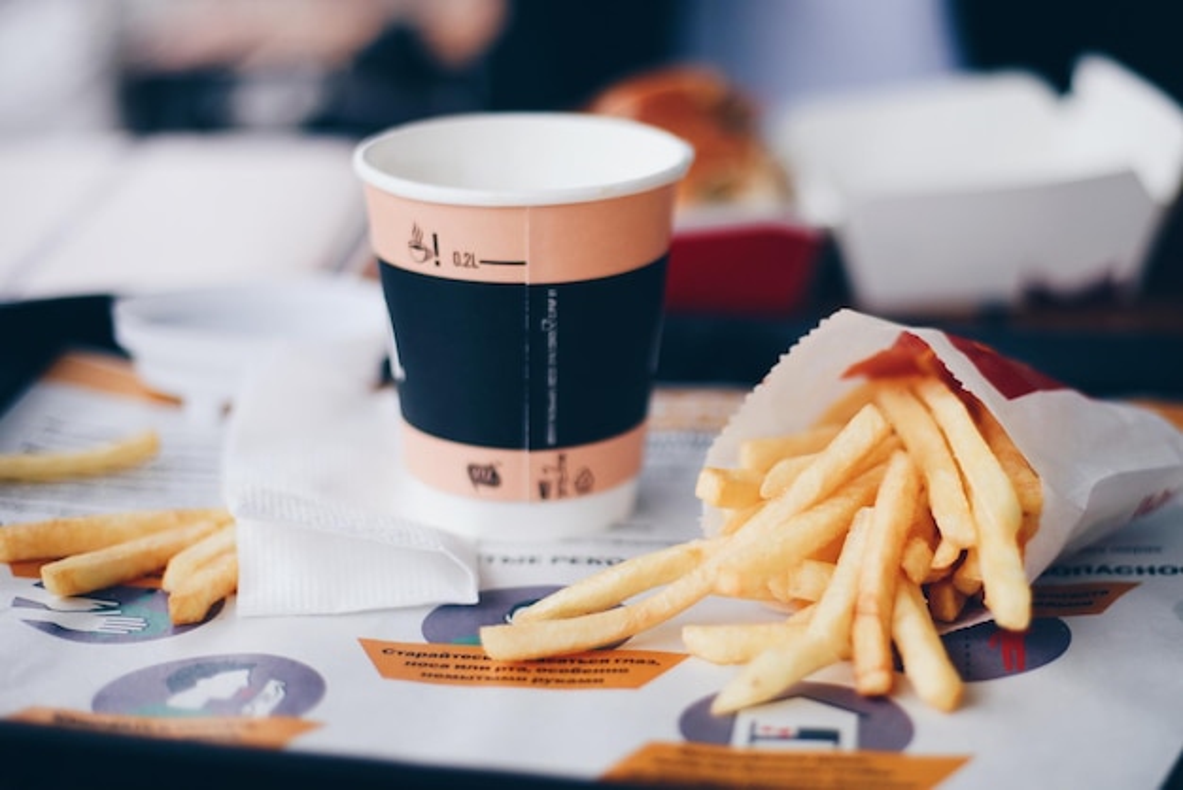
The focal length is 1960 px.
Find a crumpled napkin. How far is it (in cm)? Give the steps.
Pixel: (329, 496)
Edges: (265, 360), (382, 607)
Span in pixels = √((382 − 265)² + (607 − 360)²) = 273 px
True span ≈ 6.3 cm
Depth = focal length × true span ÷ span in pixels = 1960 × 6.3 ÷ 273 = 45.2 cm
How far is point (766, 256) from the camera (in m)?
0.57
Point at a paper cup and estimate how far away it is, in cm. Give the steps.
Pixel: (524, 310)
Edges: (520, 114), (528, 537)
Span in pixels = √((528 − 520)² + (537 − 114)²) = 423 px
True span ≈ 9.7 cm
Depth = focal length × true span ÷ span in pixels = 1960 × 9.7 ÷ 423 = 44.9 cm
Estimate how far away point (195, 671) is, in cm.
40.1
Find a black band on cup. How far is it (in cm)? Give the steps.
Pixel: (526, 358)
Edges: (401, 358), (654, 358)
Span in pixels = 654 − 401 = 253 px
True span ≈ 5.8 cm
Depth = focal length × true span ÷ span in pixels = 1960 × 5.8 ÷ 253 = 44.9 cm
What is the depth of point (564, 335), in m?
0.44
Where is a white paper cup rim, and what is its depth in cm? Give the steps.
Pixel: (520, 157)
Edges: (354, 161), (690, 157)
Span in pixels = √((690 − 354)² + (161 − 157)²) = 336 px
True span ≈ 8.2 cm
Depth = focal length × true span ÷ span in pixels = 1960 × 8.2 ÷ 336 = 47.8 cm
